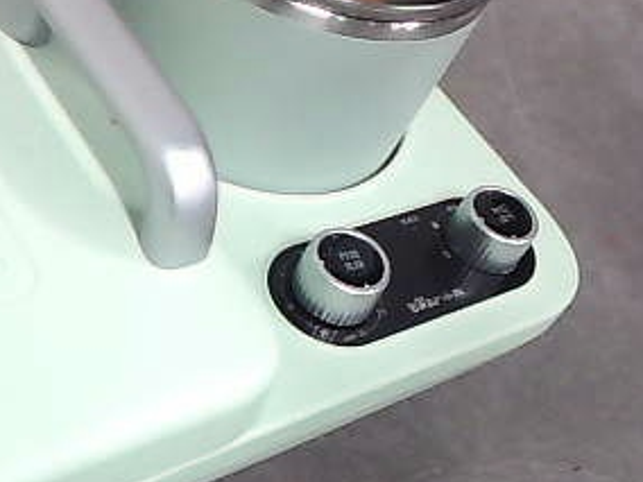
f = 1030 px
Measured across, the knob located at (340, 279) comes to 3.2 cm.
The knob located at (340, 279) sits 37.5 cm from the camera.
